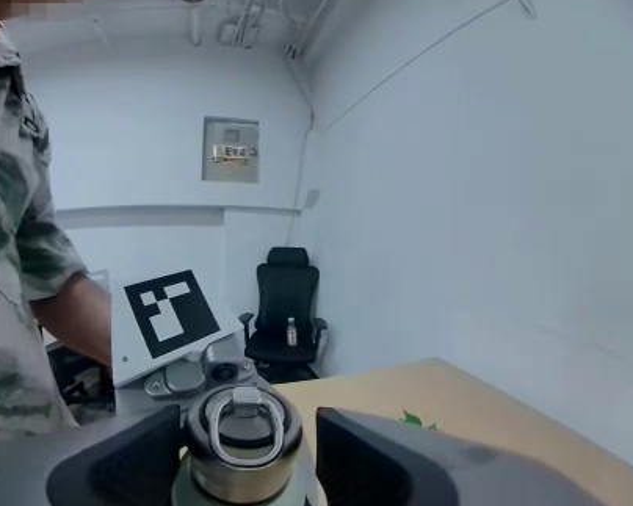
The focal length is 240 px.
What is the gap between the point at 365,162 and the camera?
1571 millimetres

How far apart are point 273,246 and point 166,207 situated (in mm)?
1000

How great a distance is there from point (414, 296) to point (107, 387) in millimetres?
2188

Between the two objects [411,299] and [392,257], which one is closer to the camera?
[411,299]

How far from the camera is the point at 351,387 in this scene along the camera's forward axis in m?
0.655

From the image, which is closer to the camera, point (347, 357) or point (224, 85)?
point (347, 357)

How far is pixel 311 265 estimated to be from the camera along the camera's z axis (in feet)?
7.041

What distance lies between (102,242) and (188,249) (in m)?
0.787

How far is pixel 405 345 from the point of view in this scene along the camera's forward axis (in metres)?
1.184

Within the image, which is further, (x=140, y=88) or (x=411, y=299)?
(x=140, y=88)

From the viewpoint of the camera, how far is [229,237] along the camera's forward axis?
6.448 ft

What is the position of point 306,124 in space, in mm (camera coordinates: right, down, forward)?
(-48, -1206, 2195)

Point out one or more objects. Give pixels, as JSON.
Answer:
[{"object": "lid", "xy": [242, 444]}, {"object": "black office chair", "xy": [285, 317]}]

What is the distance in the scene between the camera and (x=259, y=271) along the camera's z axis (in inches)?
78.91

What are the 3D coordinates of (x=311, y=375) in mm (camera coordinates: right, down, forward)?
(-7, 1092, 1984)

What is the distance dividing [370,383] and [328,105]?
2055 millimetres

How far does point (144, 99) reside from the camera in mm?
1558

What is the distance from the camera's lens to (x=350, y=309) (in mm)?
1642
